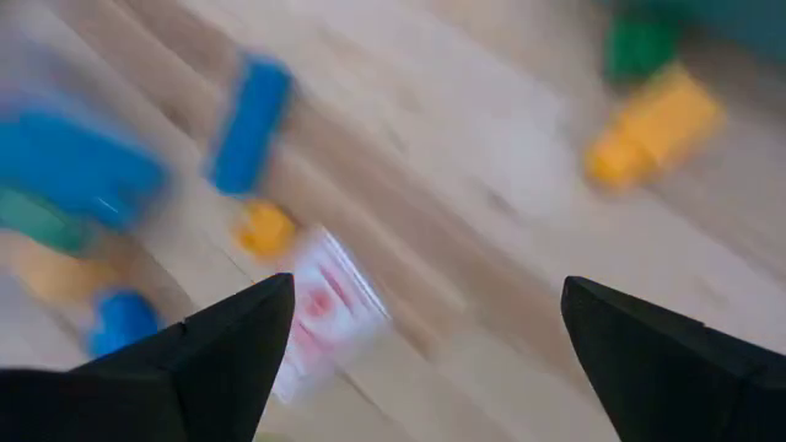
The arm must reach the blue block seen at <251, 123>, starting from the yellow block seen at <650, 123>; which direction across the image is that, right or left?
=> left
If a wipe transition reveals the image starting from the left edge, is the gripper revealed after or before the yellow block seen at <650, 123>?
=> before
